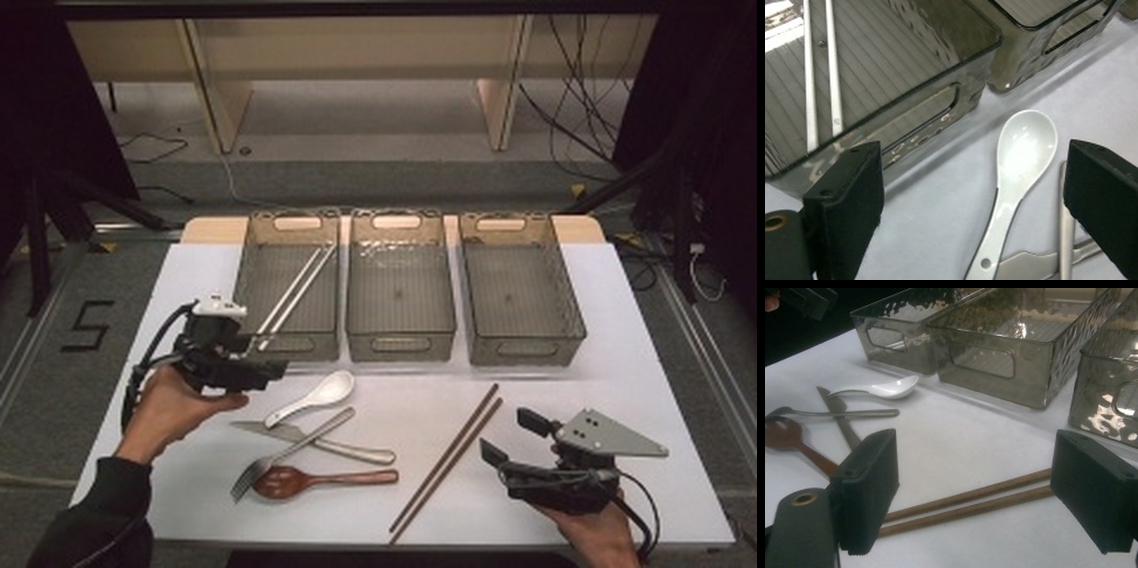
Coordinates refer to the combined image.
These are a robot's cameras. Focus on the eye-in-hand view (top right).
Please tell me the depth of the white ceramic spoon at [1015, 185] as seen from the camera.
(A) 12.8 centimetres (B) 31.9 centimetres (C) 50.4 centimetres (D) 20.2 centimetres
D
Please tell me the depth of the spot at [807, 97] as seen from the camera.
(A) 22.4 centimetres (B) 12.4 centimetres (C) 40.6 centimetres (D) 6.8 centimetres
A
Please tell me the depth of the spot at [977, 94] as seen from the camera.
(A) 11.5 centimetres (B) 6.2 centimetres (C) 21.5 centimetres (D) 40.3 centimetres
C
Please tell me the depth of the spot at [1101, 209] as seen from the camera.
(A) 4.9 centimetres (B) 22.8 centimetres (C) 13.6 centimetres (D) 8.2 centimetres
D
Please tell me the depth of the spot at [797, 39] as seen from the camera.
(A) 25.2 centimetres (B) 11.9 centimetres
A
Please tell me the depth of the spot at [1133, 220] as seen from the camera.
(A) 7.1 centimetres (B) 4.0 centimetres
A
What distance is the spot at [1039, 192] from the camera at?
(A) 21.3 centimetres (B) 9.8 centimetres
A
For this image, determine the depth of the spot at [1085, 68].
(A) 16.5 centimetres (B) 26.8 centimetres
B
